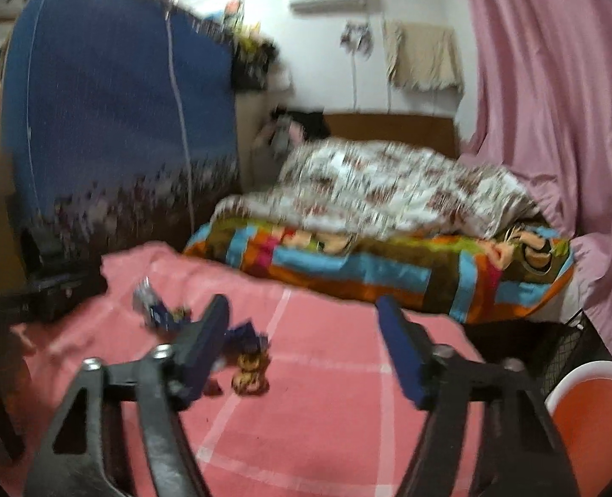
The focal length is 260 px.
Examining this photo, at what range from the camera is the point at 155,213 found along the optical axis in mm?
1046

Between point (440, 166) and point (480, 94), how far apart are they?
2.320 feet

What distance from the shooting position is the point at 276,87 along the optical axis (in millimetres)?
2330

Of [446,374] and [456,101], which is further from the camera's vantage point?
[456,101]

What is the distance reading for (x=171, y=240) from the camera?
46.21 inches

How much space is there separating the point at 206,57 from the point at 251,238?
56.66 inches

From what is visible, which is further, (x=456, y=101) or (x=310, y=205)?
(x=456, y=101)

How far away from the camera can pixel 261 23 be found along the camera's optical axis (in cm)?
205.8

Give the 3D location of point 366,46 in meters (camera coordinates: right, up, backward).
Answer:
(0.634, 2.023, -1.994)

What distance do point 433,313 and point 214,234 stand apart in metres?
0.60

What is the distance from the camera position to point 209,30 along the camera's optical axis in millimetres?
1242

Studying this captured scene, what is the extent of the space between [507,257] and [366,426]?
0.57 meters

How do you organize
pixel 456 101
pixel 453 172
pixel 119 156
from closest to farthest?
pixel 119 156 < pixel 453 172 < pixel 456 101

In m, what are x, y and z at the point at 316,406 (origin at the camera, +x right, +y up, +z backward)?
(0.008, -0.112, -0.160)

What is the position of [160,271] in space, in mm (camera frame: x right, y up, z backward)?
(-215, -37, -344)

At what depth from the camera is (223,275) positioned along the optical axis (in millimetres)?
359

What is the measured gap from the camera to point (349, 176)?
1144 mm

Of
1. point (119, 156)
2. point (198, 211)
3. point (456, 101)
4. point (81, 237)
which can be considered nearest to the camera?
point (81, 237)

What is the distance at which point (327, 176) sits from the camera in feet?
4.00

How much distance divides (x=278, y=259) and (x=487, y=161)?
134.8 centimetres

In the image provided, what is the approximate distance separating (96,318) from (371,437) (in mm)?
313

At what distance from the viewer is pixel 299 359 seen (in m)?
0.20

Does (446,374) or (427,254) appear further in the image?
(427,254)
